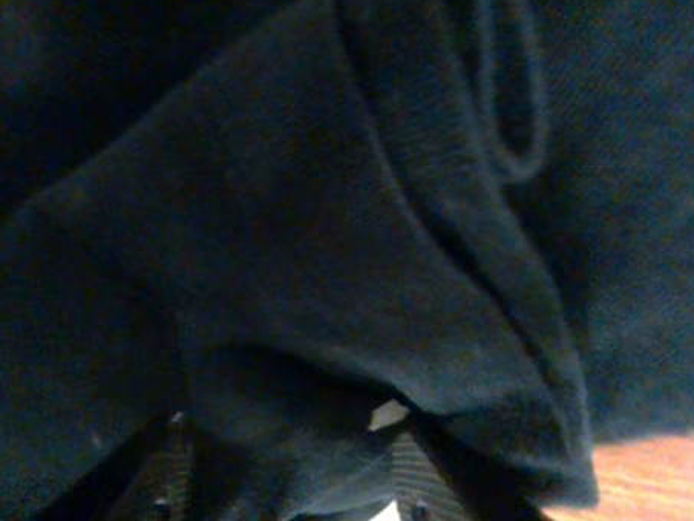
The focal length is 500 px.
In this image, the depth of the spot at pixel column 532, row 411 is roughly 3.2 inches.
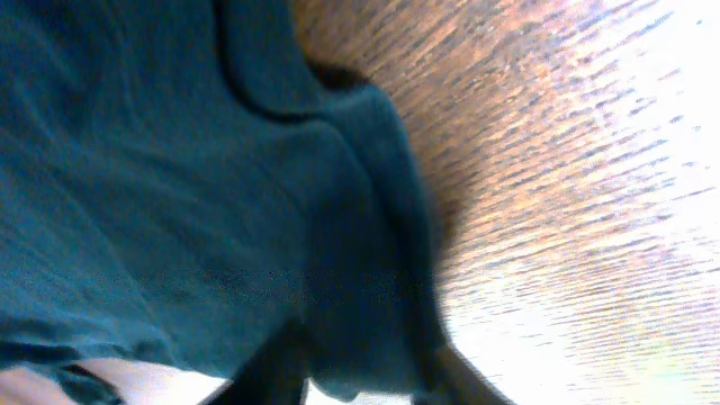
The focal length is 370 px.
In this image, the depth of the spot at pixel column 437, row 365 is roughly 2.6 inches.
